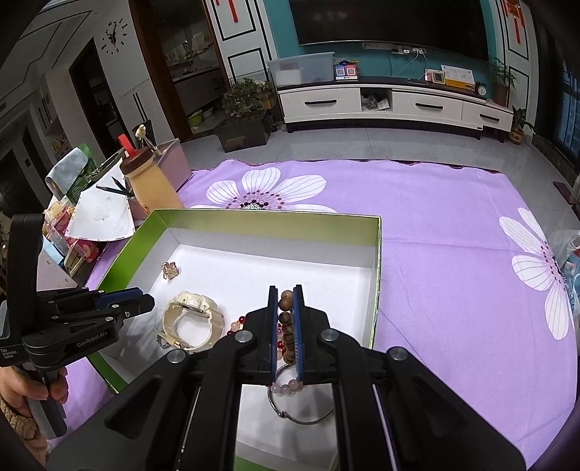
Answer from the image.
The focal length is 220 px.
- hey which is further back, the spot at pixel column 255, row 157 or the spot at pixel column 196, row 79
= spot at pixel column 196, row 79
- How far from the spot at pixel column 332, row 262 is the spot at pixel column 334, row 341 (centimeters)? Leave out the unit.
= 16.1
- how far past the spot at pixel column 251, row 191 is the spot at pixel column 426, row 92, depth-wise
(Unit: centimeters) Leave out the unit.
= 75.2
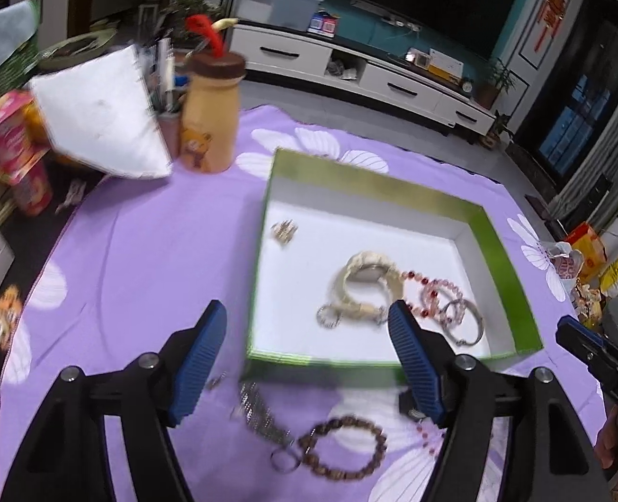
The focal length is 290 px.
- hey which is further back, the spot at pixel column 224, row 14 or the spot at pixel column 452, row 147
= spot at pixel column 452, row 147
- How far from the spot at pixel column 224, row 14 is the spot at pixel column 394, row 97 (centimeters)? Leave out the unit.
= 125.5
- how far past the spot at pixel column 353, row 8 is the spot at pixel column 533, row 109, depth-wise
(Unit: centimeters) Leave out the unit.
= 53.3
